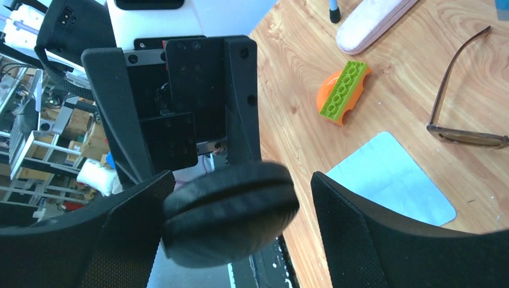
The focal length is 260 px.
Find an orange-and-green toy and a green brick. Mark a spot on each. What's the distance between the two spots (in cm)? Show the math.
Orange-and-green toy: at (341, 88), depth ≈ 39.9 cm
Green brick: at (354, 70), depth ≈ 39.5 cm
Offset across the image ≈ 3.3 cm
Depth offset = 39.9 - 39.5 = 0.4 cm
Distance = sqrt(offset across the image^2 + depth offset^2) = sqrt(3.3^2 + 0.4^2) = 3.3 cm
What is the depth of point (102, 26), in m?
0.206
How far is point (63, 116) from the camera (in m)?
0.834
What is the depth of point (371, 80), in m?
0.398
